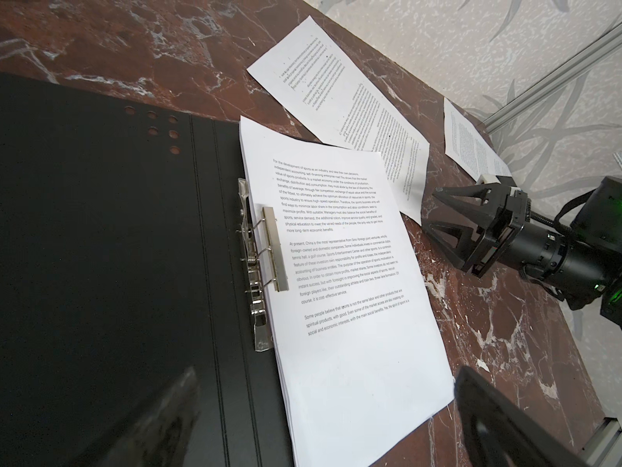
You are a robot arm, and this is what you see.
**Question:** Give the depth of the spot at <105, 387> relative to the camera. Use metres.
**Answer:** 0.157 metres

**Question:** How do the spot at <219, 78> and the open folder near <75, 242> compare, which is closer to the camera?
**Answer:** The open folder near <75, 242>

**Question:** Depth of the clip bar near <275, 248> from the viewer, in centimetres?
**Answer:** 21.8 centimetres

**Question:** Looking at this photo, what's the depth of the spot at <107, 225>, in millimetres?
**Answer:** 185 millimetres

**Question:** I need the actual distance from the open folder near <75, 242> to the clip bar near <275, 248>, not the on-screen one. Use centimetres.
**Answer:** 12.7 centimetres

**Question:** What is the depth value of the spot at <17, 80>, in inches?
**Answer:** 7.4 inches

